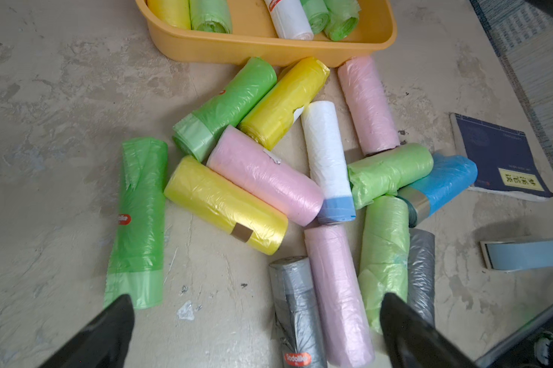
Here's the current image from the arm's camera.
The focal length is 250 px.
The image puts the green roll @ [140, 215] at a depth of 23 centimetres.
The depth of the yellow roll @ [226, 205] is 25 centimetres.
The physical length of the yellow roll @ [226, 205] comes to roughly 12 centimetres.
